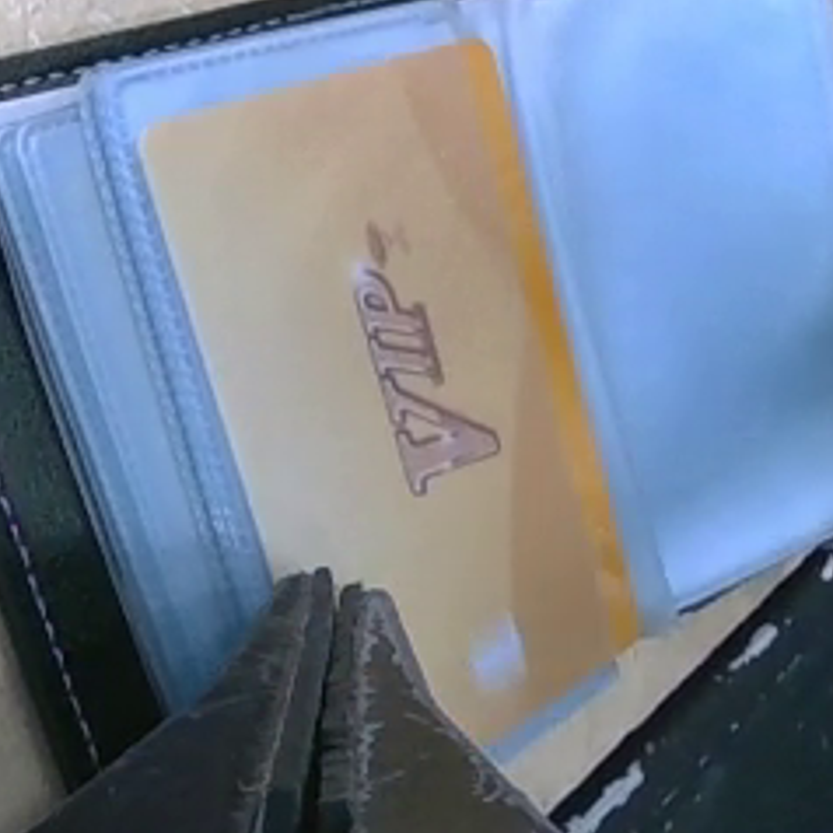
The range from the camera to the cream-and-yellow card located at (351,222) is 0.159 meters.
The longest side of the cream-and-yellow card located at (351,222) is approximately 0.084 meters.
